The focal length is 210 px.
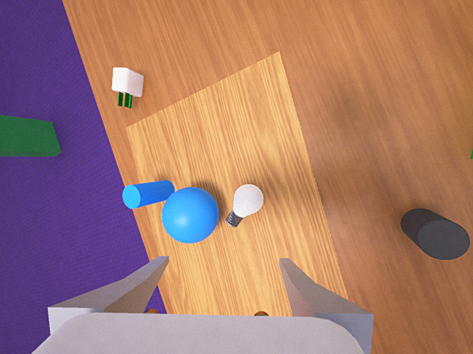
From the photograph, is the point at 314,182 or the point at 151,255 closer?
the point at 314,182

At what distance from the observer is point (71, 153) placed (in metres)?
1.56

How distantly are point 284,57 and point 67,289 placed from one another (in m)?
2.30

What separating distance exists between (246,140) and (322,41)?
0.13 m

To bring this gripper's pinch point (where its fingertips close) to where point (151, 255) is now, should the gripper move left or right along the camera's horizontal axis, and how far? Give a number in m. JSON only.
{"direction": "left", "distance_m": 0.124}

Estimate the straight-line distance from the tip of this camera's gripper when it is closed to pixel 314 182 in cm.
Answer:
14.0

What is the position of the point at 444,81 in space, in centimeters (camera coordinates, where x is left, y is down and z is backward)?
(-18.0, -8.3, -18.5)

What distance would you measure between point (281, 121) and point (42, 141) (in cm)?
191.5

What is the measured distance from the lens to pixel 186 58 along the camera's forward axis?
28.3cm

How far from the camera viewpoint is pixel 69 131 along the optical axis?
5.066 ft

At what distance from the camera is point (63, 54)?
1.50 meters

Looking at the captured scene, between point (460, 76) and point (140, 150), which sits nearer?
point (460, 76)

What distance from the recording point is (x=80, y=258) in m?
1.62

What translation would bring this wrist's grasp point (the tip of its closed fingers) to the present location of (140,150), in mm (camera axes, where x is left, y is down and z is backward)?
(138, -92, -188)

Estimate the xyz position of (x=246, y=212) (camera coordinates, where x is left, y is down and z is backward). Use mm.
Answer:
(-11, 38, -234)

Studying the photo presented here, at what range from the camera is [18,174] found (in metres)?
1.86

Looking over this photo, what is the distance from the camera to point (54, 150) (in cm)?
155.4

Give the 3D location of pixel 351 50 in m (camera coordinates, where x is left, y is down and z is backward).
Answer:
(-0.113, -0.125, -0.210)

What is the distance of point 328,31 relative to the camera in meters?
0.22

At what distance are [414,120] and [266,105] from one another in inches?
5.57

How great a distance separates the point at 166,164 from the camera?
30.7cm

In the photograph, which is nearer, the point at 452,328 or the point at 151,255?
the point at 452,328

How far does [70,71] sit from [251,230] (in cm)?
187.8

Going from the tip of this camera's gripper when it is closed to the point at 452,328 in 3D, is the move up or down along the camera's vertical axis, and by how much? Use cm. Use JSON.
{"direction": "down", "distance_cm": 8.7}

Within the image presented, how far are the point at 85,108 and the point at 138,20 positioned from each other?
4.825 ft
